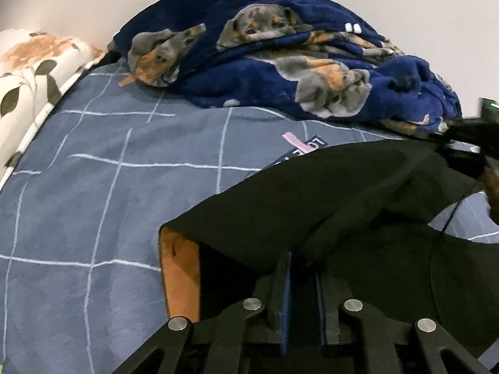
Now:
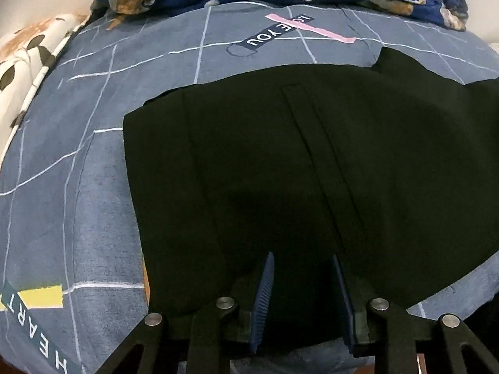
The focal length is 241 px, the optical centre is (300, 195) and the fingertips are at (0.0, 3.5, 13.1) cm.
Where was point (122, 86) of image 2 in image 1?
[136, 199]
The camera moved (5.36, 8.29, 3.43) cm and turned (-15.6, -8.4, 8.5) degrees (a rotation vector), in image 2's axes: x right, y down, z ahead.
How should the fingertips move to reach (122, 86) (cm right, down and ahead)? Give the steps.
Same point in image 1: (136, 199)
Lens distortion: too large to triangulate
Depth by eye ~ 18.6 cm
Right of the camera ~ -19.1 cm
Down from the camera ~ -11.8 cm
From the fingertips = (right, down, depth) - fingertips = (-19.1, -11.8, 18.6) - (0.0, 3.5, 13.1) = (-19.1, -15.3, 5.5) cm
Between the fingers? no
